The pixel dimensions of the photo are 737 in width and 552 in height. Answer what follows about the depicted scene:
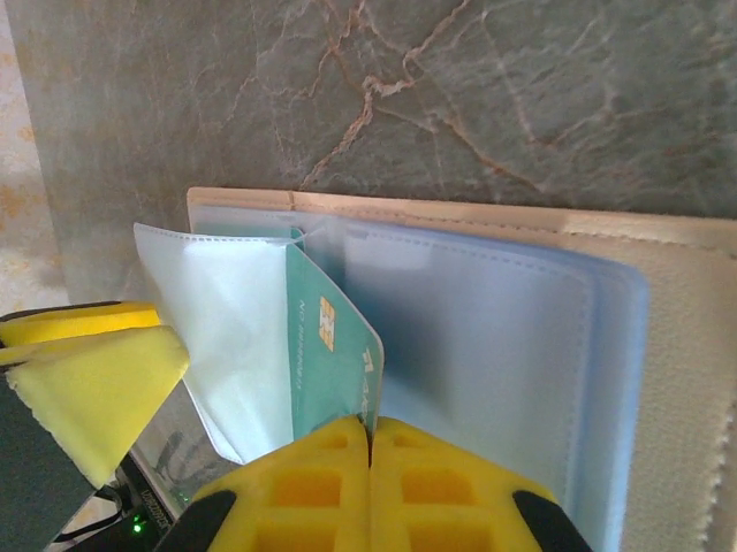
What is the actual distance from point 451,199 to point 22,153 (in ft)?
1.839

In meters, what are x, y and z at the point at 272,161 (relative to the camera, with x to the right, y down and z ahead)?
(-0.029, -0.032, 0.129)

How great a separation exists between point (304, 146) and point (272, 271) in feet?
0.116

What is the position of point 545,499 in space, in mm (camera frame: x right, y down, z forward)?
(24, 32, 62)

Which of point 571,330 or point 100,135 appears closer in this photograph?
point 571,330

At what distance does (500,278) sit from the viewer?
8.0 centimetres

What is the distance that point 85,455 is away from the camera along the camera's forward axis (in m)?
0.110

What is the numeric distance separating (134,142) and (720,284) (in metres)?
0.229

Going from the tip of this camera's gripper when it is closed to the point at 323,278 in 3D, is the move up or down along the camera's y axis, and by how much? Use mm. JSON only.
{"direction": "up", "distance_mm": 34}

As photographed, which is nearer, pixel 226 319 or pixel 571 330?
pixel 571 330

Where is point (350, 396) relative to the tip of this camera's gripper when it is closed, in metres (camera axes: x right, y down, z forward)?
(-0.005, -0.008, 0.005)

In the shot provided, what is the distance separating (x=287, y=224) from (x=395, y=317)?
0.149 feet

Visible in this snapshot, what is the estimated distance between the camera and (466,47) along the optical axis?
0.253ft

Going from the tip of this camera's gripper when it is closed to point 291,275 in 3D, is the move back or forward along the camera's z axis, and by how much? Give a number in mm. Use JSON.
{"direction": "forward", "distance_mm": 29}

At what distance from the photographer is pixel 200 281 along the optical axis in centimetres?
12.8

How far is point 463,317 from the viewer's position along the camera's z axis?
0.286 feet

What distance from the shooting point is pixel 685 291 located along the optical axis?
6.1cm

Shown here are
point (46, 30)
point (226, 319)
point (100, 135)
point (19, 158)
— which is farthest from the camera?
point (19, 158)

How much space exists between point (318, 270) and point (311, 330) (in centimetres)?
1.8

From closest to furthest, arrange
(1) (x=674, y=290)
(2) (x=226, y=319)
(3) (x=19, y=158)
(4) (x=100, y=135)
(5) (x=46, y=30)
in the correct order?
(1) (x=674, y=290) → (2) (x=226, y=319) → (4) (x=100, y=135) → (5) (x=46, y=30) → (3) (x=19, y=158)

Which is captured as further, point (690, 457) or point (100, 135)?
point (100, 135)

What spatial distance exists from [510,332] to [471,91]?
1.70 inches

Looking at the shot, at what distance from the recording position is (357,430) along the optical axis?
0.274ft

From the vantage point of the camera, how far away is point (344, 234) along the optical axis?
109mm

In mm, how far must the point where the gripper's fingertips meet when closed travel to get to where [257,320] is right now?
56

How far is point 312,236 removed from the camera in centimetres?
11.9

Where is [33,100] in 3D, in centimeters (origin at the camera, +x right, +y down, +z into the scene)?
(-28.1, -14.2, 36.9)
